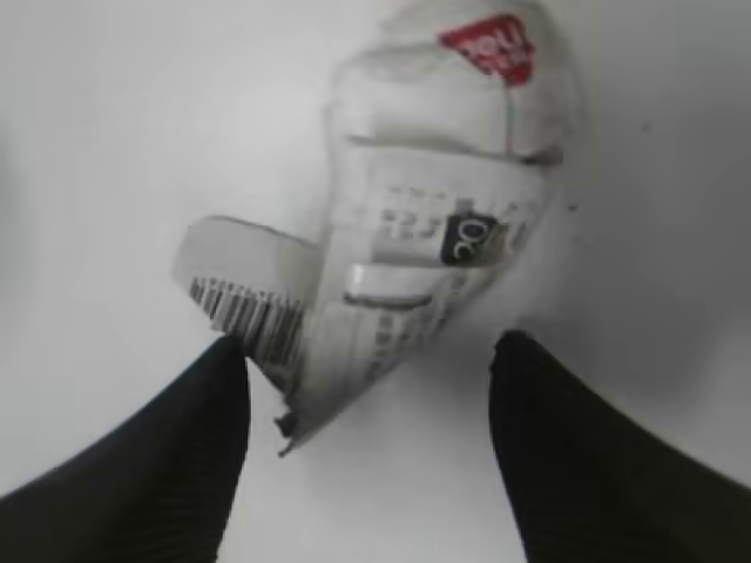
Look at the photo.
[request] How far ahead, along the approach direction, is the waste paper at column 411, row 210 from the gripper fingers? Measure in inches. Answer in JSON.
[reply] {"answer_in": 0.5}
